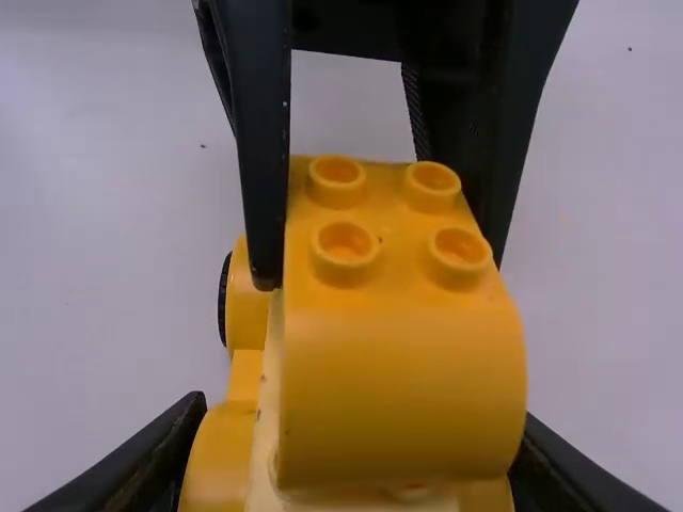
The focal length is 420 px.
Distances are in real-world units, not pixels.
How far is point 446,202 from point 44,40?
26.1cm

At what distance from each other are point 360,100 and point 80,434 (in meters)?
0.179

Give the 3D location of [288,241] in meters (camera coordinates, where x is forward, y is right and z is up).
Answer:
(0.061, -0.008, 0.003)

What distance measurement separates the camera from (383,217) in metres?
0.068

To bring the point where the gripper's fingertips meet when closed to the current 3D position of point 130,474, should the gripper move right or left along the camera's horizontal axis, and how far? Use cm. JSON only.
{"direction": "left", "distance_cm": 3.2}

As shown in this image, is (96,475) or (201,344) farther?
(201,344)

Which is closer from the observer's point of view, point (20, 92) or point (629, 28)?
point (20, 92)

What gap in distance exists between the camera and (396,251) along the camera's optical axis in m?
0.062

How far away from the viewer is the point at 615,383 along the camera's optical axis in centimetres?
12.1

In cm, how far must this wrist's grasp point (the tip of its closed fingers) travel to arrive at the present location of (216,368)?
4.1

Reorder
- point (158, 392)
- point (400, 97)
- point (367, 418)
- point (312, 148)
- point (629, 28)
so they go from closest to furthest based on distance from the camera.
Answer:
point (367, 418) < point (158, 392) < point (312, 148) < point (400, 97) < point (629, 28)

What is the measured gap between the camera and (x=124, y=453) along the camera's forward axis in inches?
2.60

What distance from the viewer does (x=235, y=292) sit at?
3.67 inches

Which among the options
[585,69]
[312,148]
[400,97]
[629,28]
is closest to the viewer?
[312,148]

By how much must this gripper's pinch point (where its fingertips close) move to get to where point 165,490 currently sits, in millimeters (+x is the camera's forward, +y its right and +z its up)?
(-22, -32, -5)

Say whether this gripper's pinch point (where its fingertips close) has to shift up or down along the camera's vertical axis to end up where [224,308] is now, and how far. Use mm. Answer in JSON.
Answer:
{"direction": "up", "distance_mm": 23}

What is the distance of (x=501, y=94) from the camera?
6.8 centimetres

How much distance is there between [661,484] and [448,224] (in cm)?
9.8

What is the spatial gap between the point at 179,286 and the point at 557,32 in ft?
0.380

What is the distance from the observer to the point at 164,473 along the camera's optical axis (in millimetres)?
71

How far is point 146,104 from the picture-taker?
0.193 meters

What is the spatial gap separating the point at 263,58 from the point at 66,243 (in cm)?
11.4

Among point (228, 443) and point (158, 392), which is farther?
point (158, 392)

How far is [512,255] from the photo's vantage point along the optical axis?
5.91 inches

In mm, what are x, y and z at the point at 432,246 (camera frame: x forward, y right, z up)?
(60, 13, 2)

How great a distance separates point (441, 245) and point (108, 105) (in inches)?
7.47

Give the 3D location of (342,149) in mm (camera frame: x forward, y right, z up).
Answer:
(182, 0, 48)
